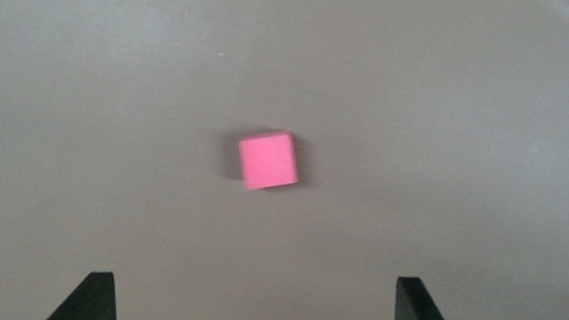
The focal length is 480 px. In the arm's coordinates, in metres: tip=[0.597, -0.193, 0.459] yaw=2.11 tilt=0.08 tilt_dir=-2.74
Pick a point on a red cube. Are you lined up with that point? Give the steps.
Red cube: pixel (266, 160)
Spot straight below the gripper: (274, 173)
Offset right in the picture ≈ -0.009 m
Offset up in the picture ≈ 0.015 m
Picture right, in the arm's axes = (cos(yaw), sin(yaw)) = (cos(2.11), sin(2.11)) = (-0.513, 0.858)
Picture up, in the arm's axes = (-sin(yaw), cos(yaw)) = (-0.858, -0.513)
Move = offset right · picture right + offset up · picture up = -0.009 · (-0.513, 0.858) + 0.015 · (-0.858, -0.513) = (-0.008, -0.015) m
Target = tip + move = (0.597, -0.193) + (-0.008, -0.015) = (0.589, -0.208) m
Distance to move = √((-0.008)² + (-0.015)²) = 0.017 m
Lined up (within 0.02 m)? 0.017 < 0.02, so yes
